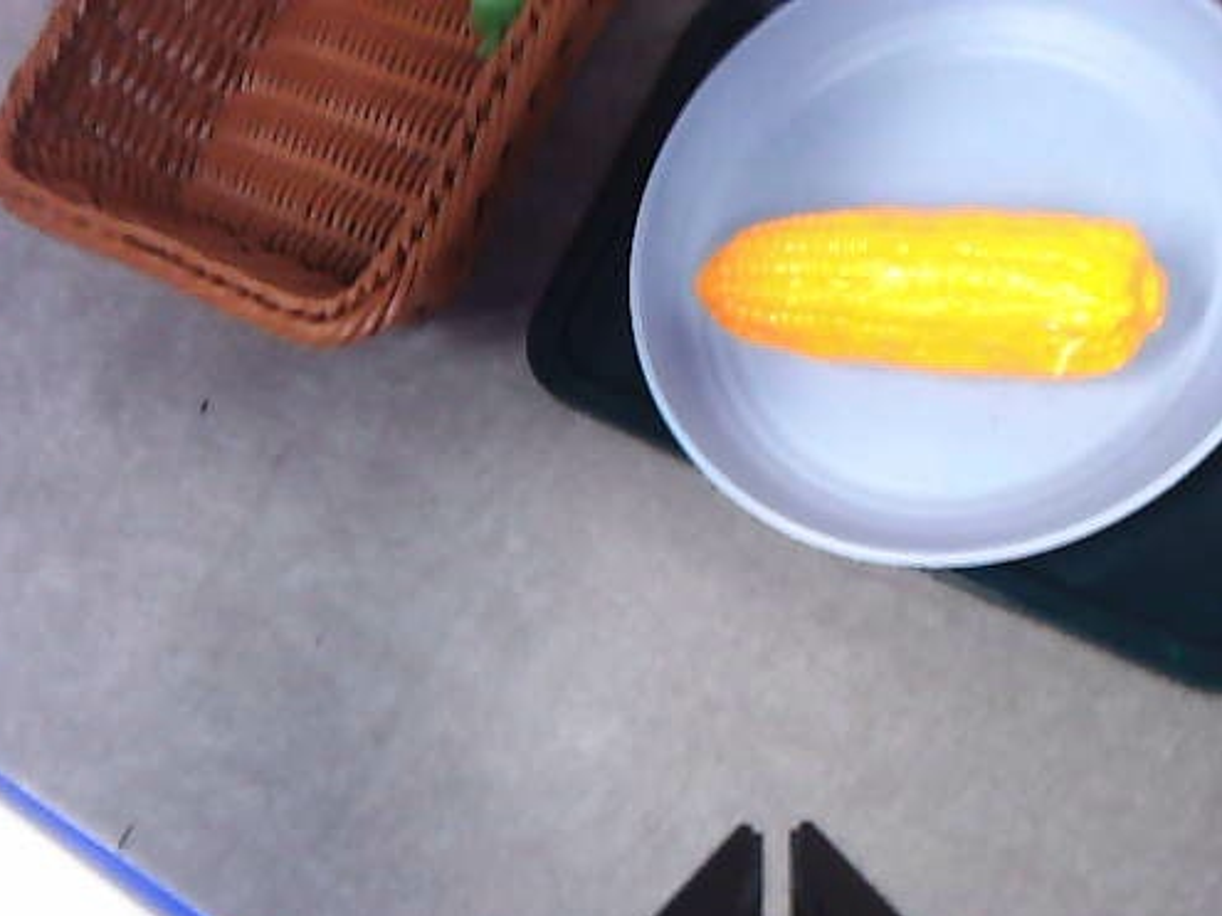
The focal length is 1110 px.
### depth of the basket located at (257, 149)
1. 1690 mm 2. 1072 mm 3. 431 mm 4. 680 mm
3

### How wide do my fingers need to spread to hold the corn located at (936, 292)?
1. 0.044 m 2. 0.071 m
1

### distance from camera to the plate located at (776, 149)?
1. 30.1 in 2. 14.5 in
2

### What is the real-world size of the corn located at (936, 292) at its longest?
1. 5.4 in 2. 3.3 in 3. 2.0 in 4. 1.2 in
1

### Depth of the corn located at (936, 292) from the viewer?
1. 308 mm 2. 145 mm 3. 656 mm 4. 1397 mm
1

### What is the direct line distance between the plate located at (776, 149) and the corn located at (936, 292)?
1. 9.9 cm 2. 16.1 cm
1

